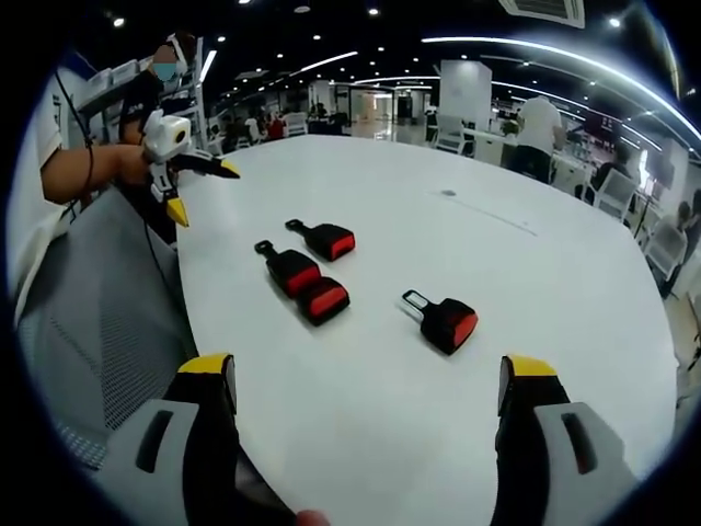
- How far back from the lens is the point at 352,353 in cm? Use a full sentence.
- The distance from the camera to the point at 352,353 is 22.4 centimetres.
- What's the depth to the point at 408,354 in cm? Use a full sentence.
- In camera coordinates, the point at 408,354 has a depth of 22.0 centimetres.
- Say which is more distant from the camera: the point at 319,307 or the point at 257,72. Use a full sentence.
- When the point at 319,307 and the point at 257,72 are compared by camera distance, the farther is the point at 257,72.
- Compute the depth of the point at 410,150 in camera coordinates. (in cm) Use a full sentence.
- From the viewpoint of this photo, the point at 410,150 is 101.6 centimetres away.
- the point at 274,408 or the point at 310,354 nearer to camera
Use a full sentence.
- Of the point at 274,408 and the point at 310,354, the shallower in depth is the point at 274,408.
